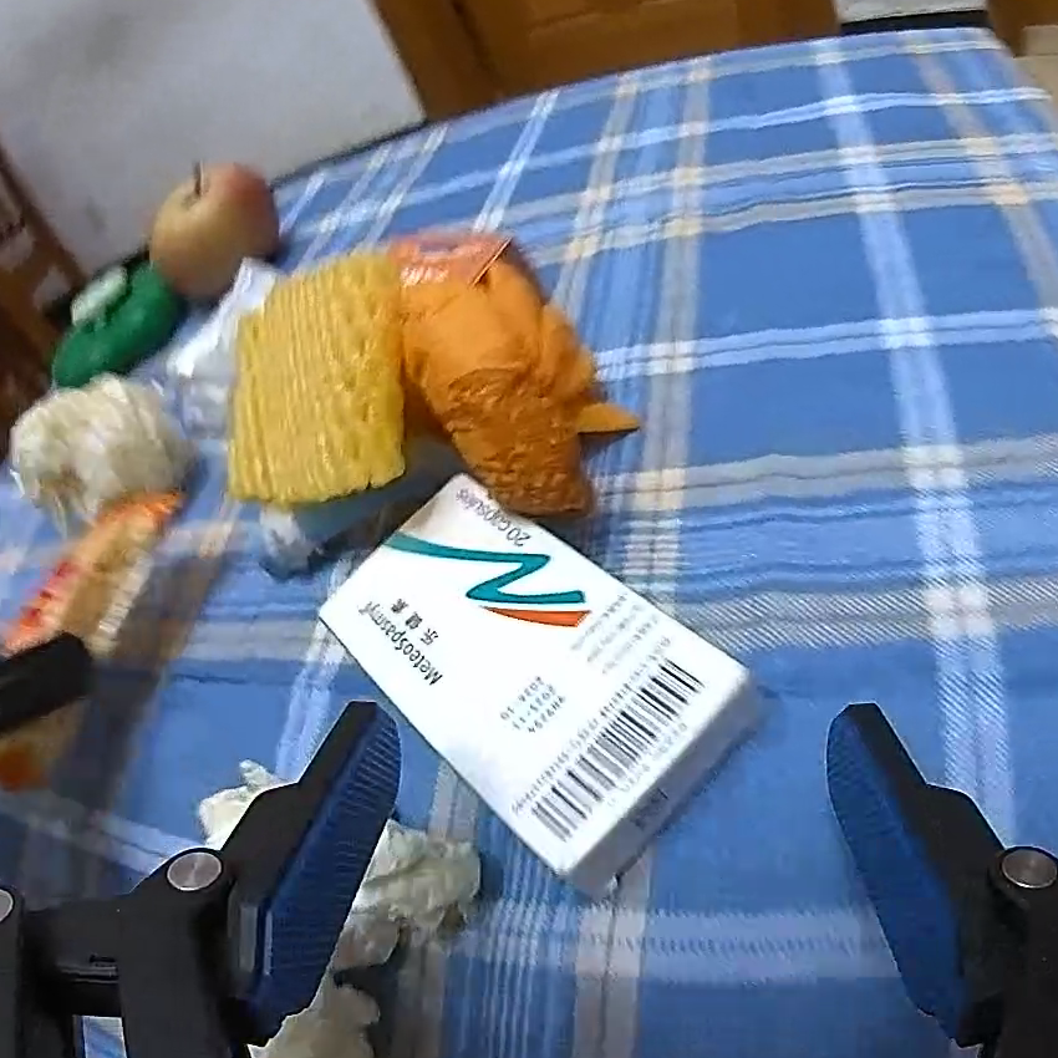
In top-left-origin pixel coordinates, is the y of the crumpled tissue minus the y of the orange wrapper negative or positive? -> positive
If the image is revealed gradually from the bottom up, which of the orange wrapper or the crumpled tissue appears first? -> the crumpled tissue
